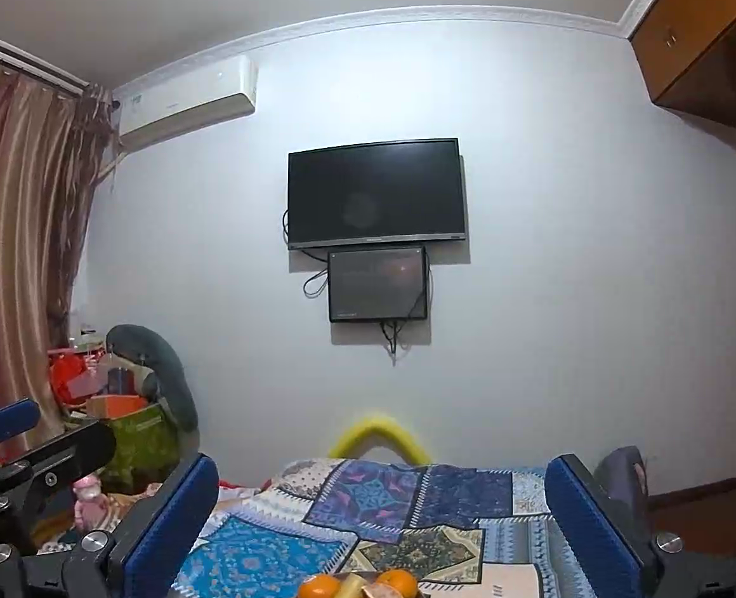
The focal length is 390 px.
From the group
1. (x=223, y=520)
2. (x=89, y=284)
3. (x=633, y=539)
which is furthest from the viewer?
(x=89, y=284)

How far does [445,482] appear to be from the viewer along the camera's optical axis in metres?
0.811

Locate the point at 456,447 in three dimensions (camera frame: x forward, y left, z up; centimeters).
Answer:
(154.1, -37.5, -62.1)

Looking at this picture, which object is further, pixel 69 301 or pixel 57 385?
pixel 69 301

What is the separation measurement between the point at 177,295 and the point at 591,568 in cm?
198.9

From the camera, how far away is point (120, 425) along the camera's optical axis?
134.9cm

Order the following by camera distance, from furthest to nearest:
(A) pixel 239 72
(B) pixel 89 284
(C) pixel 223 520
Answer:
(B) pixel 89 284 → (A) pixel 239 72 → (C) pixel 223 520

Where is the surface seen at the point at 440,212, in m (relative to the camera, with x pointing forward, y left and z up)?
(1.531, -0.284, 0.351)

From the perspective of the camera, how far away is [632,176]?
144.8cm

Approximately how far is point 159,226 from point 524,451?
2071mm

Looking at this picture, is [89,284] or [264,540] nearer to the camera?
[264,540]

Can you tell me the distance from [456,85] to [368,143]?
51.9cm

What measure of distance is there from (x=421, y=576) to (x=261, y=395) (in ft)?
4.304

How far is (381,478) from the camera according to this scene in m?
0.838

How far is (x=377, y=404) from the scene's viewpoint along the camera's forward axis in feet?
5.269

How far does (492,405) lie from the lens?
1523 mm

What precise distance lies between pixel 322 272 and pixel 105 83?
6.410ft

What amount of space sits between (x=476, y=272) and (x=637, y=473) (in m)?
1.095

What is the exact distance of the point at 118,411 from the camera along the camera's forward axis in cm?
138.1

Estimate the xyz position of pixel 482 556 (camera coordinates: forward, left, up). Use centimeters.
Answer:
(55.2, -19.9, -44.0)

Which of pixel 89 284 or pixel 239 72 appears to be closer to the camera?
pixel 239 72

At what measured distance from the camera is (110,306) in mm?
1864

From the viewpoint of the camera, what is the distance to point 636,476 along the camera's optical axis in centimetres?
120.0
